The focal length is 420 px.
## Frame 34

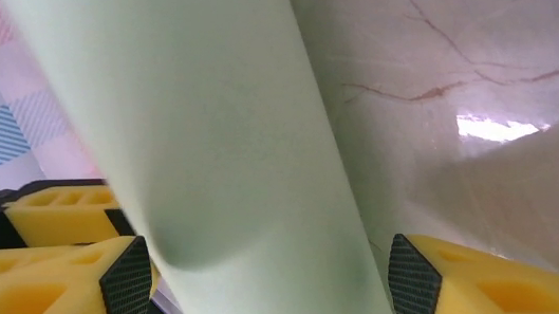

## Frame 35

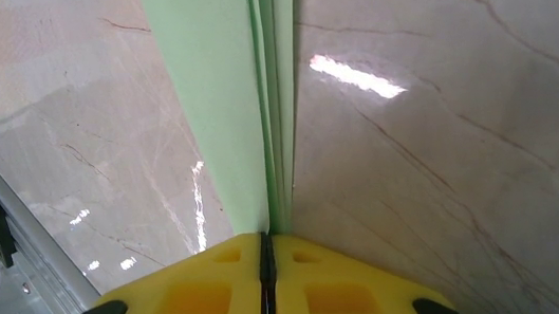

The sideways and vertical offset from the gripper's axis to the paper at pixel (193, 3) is 1 inch left and 2 inches up.
